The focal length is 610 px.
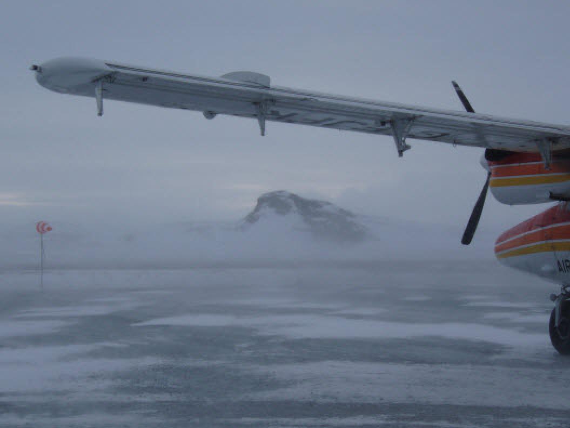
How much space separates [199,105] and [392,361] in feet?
20.1

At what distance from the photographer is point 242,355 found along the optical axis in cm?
1194

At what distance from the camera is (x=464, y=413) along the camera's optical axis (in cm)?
787

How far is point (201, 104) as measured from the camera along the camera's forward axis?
26.0ft

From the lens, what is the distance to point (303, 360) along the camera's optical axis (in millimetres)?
11400

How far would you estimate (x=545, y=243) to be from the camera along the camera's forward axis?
12413mm

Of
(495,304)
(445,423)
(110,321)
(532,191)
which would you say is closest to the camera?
(445,423)

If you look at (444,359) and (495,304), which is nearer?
(444,359)

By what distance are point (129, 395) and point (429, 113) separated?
19.2ft

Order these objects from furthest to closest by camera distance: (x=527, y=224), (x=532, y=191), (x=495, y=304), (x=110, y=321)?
(x=495, y=304)
(x=110, y=321)
(x=527, y=224)
(x=532, y=191)

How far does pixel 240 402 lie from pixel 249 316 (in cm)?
958

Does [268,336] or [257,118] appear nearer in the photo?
[257,118]

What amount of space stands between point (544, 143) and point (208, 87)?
529 centimetres

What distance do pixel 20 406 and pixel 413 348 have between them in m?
7.64

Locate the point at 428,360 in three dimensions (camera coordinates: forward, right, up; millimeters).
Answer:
(11391, 2694, -2735)

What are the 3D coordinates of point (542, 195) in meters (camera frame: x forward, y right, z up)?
(10.32, 4.38, 0.31)

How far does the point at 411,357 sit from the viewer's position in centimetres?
1162

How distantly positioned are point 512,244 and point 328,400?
726 centimetres

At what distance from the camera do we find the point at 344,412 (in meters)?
7.95

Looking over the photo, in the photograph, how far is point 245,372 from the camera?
10.4m

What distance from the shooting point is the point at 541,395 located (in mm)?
8844

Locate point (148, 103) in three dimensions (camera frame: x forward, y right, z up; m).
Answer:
(7.85, -1.76, 1.42)

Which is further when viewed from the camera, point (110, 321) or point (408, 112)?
point (110, 321)
